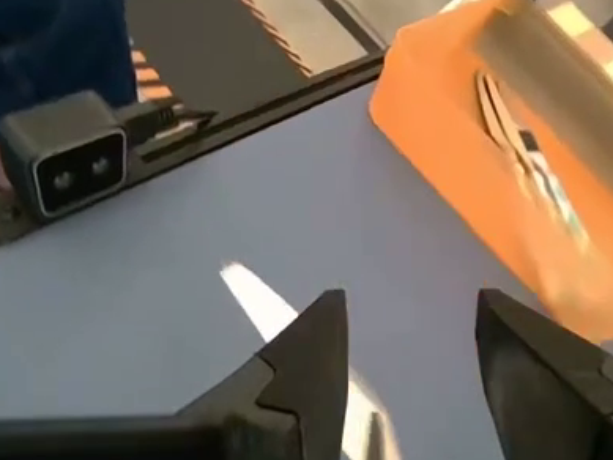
depth check: pixel (235, 219) beyond pixel (572, 109)? Return a boolean. -> false
How distant is pixel (301, 126) from pixel (566, 24), in meters? Number only. -> 0.398
Camera distance of pixel (164, 87), in meters? Number only. -> 1.338
Tell me the depth offset from pixel (44, 415) to pixel (301, 126). (in meters) Number only. -> 0.127
Tell me how far into the scene pixel (566, 24) sits, measured from the camera. (in meters) Number only. -> 0.552
Taking 0.42 m as the threshold, is pixel (22, 251) beyond it from the camera? Return a boolean. -> false
What's the as-the-crow-flies distance from pixel (22, 251) to pixel (572, 109), in meters? Number only. -> 0.424
